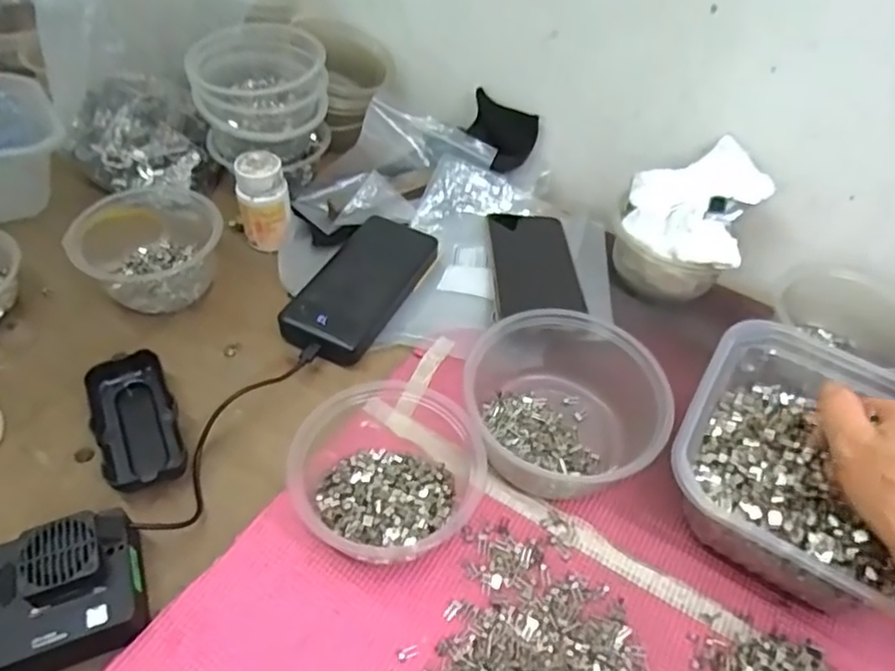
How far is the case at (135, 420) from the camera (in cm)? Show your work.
Endpoints: (117, 359), (151, 483)
Actual size ≈ 9.2 cm
Size in the image = sqrt((151 - 117)^2 + (483 - 359)^2) = 129 px
Focal length ≈ 630 px
Depth = focal length * actual size / size in the image = 630 * 9.2 / 129 = 44.9 cm
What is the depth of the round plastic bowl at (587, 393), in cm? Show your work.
Endpoints: (464, 404), (674, 404)
Actual size ≈ 15.1 cm
Size in the image = 674 - 464 = 210 px
Depth = focal length * actual size / size in the image = 630 * 15.1 / 210 = 45.3 cm
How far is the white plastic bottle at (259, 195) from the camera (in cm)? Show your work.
Endpoints: (255, 150), (272, 252)
Actual size ≈ 9.4 cm
Size in the image = sqrt((272 - 255)^2 + (252 - 150)^2) = 103 px
Depth = focal length * actual size / size in the image = 630 * 9.4 / 103 = 57.5 cm
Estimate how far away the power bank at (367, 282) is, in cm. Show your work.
Endpoints: (400, 224), (301, 349)
Actual size ≈ 13.9 cm
Size in the image = sqrt((400 - 301)^2 + (349 - 224)^2) = 159 px
Depth = focal length * actual size / size in the image = 630 * 13.9 / 159 = 55.1 cm
